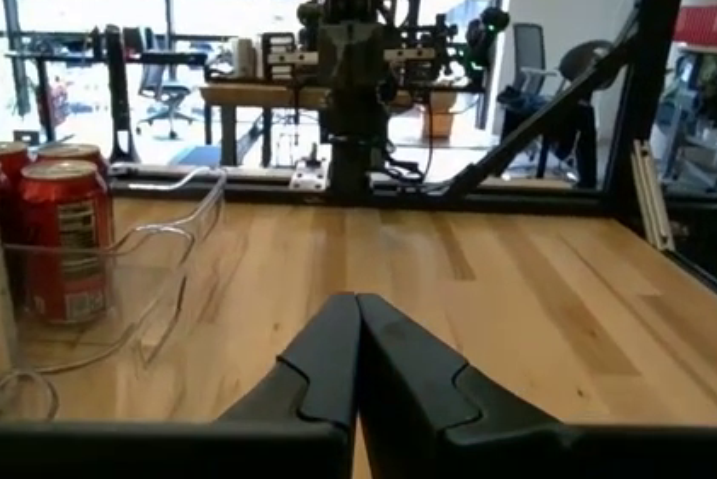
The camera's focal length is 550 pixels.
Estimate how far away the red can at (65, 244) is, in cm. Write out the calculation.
Real span ≈ 12.4 cm
Endpoints: (65, 161), (65, 323)
Span in the image = 323 - 161 = 162 px
Depth = focal length * real span / span in the image = 550 * 12.4 / 162 = 42.1 cm
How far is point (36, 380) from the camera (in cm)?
34.5
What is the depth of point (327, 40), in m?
0.531
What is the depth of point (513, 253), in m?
0.544
